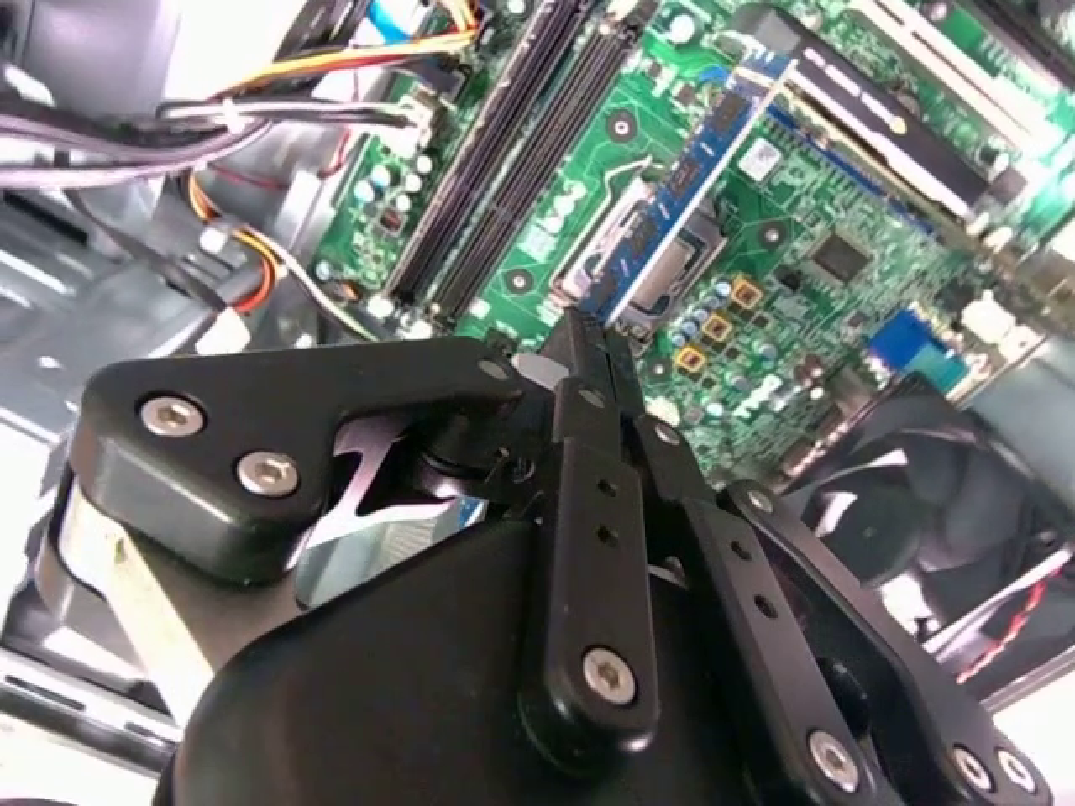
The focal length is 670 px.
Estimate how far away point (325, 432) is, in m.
0.085
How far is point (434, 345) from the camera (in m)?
0.116
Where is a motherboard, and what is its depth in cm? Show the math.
Position in the image: (812, 197)
Opposite edges: (323, 242), (1057, 242)
Size in pixels = 1057 - 323 = 734 px
Actual size ≈ 30.1 cm
Distance = focal length · actual size / size in pixels = 670 · 30.1 / 734 = 27.5 cm
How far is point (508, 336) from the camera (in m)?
0.301
